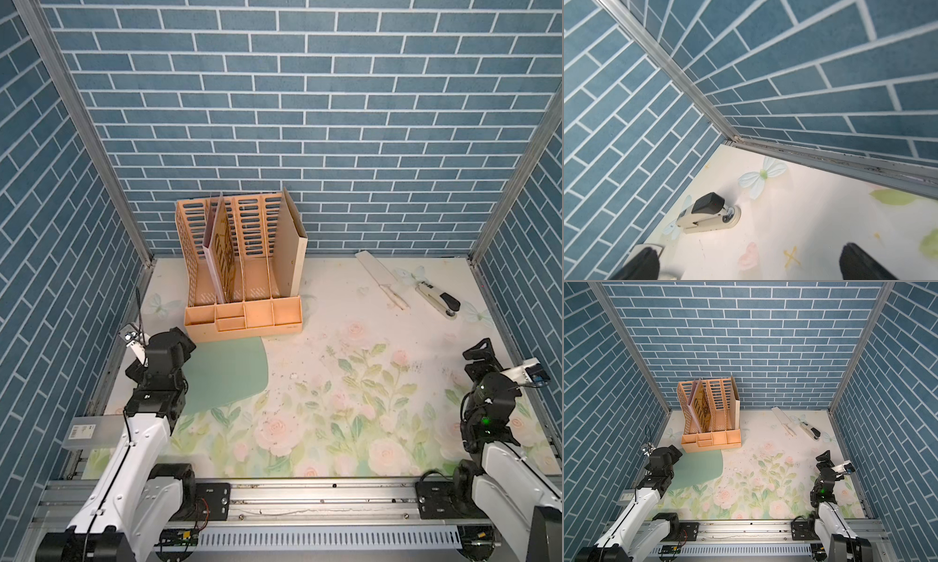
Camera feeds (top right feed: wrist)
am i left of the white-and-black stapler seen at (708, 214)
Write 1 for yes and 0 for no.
0

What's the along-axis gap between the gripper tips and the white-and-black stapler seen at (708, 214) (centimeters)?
about 18.8 cm

